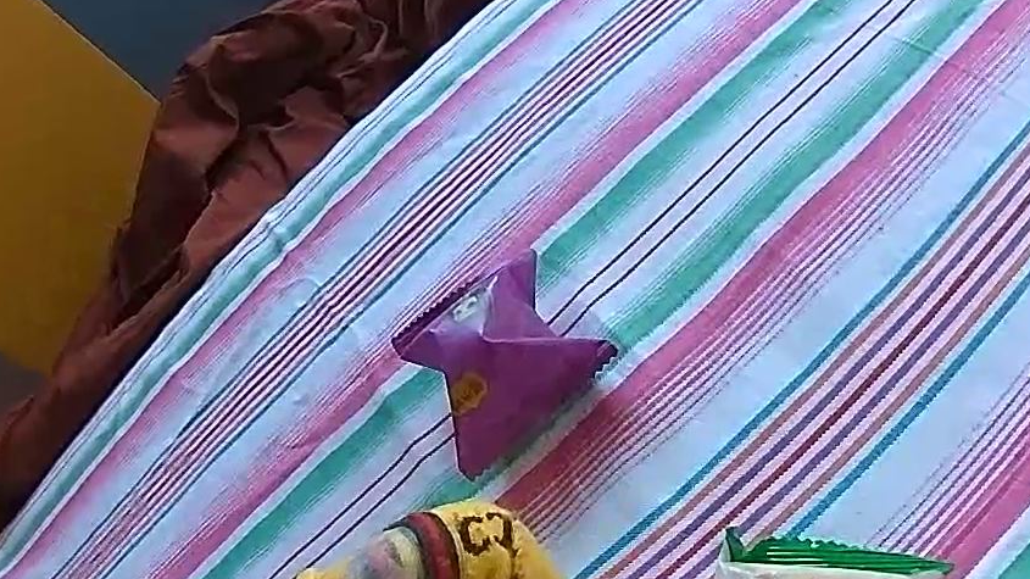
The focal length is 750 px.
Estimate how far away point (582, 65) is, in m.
0.294
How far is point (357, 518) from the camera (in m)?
0.254
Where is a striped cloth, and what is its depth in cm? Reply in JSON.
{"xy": [966, 140], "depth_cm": 18.2}
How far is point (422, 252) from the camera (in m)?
0.296
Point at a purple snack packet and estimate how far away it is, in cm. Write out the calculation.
Position in the image: (512, 371)
Opposite edges: (454, 293), (547, 422)
Apparent size = sqrt((547 - 454)^2 + (422 - 293)^2) = 159 px
Actual size ≈ 4.8 cm
Depth = focal length * actual size / apparent size = 750 * 4.8 / 159 = 22.6 cm
